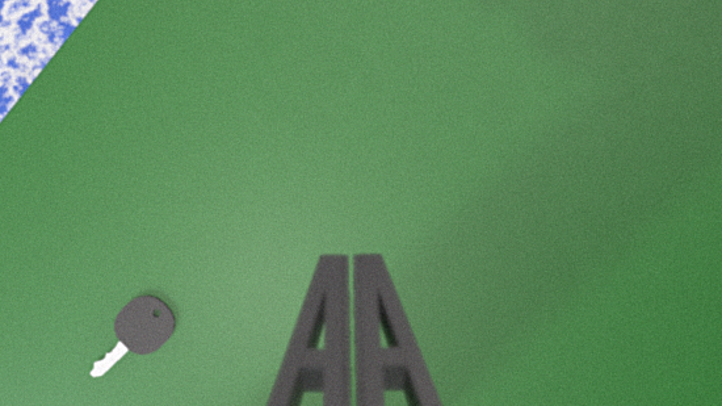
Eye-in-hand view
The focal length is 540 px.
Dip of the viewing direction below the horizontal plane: 78°
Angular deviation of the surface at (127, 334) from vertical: 90°
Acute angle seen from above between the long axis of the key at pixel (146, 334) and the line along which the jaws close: 43°
